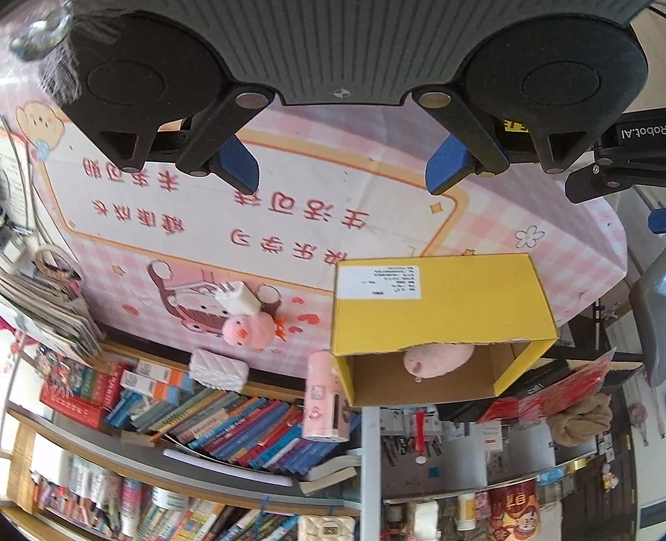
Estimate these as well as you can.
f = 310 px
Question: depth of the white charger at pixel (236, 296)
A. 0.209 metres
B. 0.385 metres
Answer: B

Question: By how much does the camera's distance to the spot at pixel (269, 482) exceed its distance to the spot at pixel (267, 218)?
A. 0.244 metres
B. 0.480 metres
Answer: A

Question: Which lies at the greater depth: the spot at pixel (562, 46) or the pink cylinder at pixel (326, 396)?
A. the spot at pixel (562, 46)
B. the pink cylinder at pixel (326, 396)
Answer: B

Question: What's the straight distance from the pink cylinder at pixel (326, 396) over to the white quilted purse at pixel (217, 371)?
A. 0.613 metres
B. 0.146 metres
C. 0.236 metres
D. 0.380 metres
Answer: C

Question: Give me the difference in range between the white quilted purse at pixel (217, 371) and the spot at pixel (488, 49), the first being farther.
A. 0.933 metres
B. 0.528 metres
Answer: B

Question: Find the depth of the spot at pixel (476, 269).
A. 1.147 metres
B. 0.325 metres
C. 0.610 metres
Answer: B

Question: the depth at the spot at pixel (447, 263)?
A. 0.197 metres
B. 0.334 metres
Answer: B

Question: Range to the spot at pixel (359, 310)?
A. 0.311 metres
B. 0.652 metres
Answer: A

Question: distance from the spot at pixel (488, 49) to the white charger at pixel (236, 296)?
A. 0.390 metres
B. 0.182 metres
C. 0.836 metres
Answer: A

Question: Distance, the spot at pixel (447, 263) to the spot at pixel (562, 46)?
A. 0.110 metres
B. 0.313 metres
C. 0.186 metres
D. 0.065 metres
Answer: B

